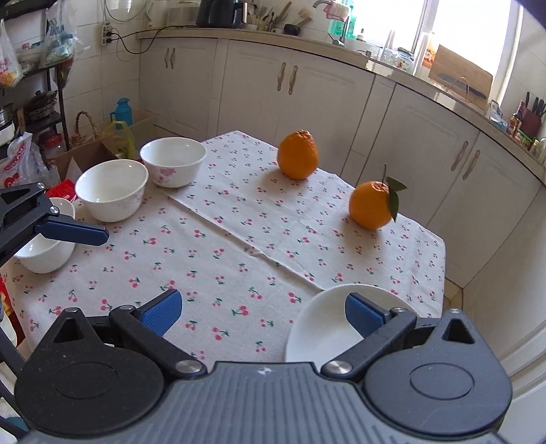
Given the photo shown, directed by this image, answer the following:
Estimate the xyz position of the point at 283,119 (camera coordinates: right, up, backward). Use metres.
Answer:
(0.091, 0.544, -1.118)

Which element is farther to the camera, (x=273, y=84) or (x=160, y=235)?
(x=273, y=84)

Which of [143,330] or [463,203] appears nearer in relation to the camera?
[143,330]

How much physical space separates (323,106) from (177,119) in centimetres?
101.3

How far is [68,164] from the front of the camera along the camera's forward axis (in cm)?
83.3

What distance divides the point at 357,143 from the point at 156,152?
0.862 metres

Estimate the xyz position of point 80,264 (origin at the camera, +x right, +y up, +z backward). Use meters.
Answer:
(-0.232, -0.037, -0.258)

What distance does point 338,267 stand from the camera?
343mm

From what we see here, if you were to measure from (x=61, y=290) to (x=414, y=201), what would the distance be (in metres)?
1.173

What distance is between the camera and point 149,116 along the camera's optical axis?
1.542m

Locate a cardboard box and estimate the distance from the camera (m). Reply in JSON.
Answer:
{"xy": [85, 154], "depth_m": 0.877}

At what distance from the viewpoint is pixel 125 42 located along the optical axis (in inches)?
46.11

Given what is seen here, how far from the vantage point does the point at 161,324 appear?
0.349ft

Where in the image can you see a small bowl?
(44, 253)

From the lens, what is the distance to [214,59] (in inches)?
43.78

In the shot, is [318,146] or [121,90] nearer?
[318,146]

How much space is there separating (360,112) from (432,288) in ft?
2.691

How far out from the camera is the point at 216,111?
1302 mm

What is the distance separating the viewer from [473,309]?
0.792 metres
